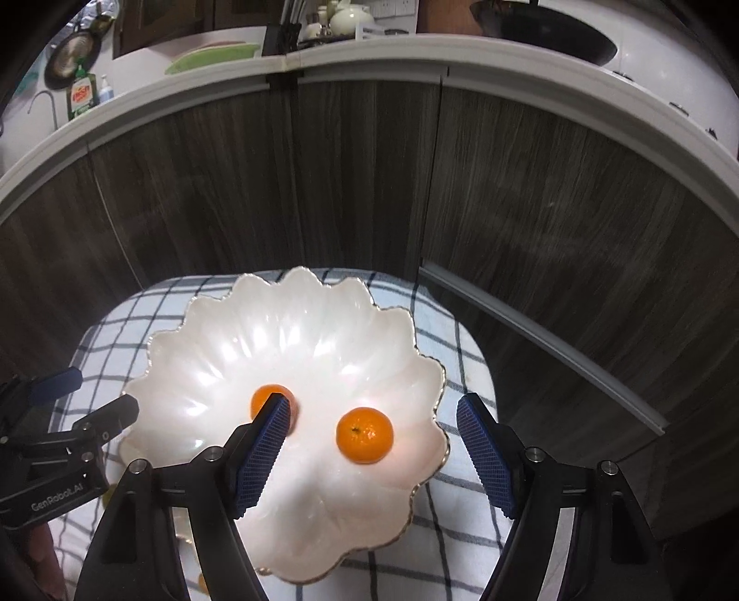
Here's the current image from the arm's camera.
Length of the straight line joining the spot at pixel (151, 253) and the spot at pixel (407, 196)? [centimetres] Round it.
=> 52 centimetres
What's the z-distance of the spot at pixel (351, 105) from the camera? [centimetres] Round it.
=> 40 centimetres
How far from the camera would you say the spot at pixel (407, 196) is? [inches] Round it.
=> 18 inches
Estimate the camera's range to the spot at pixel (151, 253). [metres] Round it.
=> 0.45 metres
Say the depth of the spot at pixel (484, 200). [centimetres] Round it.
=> 36 centimetres
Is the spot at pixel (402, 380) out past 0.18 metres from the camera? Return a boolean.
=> True
